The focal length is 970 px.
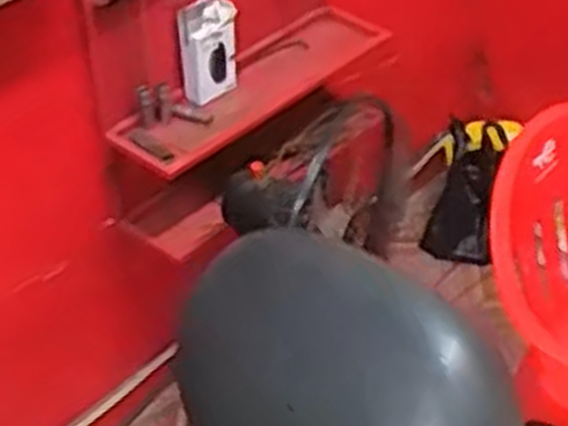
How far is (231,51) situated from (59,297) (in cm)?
52.6

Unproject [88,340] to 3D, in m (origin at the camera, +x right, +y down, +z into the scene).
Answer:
(-0.371, 0.240, 1.817)

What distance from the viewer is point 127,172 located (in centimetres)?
162.2

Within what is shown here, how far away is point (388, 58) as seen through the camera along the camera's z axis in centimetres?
224.2

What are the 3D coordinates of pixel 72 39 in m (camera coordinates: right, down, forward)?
(-0.298, -0.243, 1.385)

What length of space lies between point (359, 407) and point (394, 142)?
4.451 ft

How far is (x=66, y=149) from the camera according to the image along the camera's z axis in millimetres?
1536

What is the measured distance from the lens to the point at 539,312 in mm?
1621

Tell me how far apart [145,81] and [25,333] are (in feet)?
1.731

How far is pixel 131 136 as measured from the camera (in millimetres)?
1593

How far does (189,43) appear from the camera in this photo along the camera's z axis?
5.199 ft

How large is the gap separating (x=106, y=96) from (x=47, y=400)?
63.9 cm

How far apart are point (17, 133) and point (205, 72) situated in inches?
13.97

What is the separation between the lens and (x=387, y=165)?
5.374 ft

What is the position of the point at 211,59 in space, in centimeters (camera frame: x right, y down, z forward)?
(-12.2, -25.1, 163.9)

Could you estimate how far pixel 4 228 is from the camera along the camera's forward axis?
1.554 meters

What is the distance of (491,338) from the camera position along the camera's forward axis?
6.926 feet

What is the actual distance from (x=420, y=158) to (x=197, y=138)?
85.8cm
